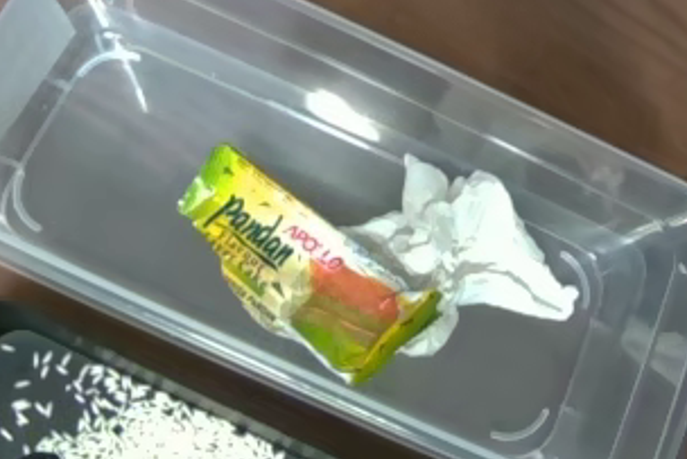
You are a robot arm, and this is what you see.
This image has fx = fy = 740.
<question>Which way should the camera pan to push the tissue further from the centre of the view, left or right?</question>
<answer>Left.</answer>
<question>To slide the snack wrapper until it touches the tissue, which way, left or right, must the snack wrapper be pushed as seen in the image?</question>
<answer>Right.</answer>
